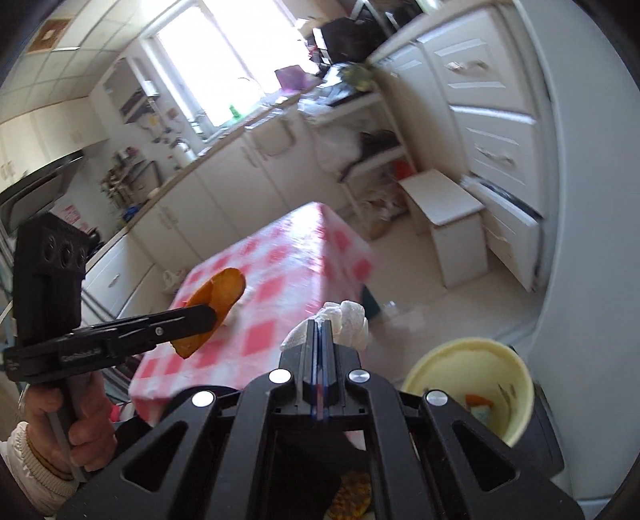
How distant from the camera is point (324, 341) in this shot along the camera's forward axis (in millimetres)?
102

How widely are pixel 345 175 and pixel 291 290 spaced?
2.504 feet

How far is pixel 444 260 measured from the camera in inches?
26.85

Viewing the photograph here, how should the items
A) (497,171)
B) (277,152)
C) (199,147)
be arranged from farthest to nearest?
(199,147) > (277,152) > (497,171)

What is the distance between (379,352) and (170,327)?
0.676m

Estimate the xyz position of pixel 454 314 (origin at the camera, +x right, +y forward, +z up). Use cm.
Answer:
(40.8, 65.8, -14.3)

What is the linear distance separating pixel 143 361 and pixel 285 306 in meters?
0.430

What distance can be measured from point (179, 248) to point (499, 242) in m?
1.779

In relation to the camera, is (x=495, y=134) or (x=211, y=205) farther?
(x=211, y=205)

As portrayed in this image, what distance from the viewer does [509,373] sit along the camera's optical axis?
11.66 inches

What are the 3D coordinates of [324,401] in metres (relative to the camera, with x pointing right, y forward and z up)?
(0.002, 0.072, -0.044)

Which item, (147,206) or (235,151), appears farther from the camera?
(147,206)

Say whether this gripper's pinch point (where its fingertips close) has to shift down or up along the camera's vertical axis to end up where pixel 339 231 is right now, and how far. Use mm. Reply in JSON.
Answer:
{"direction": "up", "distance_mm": 127}

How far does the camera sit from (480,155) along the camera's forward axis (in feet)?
1.696

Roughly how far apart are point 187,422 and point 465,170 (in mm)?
861

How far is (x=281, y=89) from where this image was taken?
1307mm

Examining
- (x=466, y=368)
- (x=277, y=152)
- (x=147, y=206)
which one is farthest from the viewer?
(x=147, y=206)

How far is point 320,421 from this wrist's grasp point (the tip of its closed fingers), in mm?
64

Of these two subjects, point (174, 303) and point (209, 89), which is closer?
point (174, 303)

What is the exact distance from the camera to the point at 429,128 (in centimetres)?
73.6

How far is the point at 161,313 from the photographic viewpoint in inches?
4.95

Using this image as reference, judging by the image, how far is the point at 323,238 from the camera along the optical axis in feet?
1.549

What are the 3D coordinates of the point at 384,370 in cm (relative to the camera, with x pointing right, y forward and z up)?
(18.6, 64.5, -29.5)

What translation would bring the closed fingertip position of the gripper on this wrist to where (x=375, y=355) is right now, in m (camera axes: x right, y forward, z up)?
(0.166, 0.570, -0.229)

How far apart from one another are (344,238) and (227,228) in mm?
1071

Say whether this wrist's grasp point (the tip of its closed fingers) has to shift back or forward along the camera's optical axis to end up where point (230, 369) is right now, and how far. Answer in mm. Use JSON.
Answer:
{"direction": "forward", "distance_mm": 181}

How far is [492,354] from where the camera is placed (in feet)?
1.048
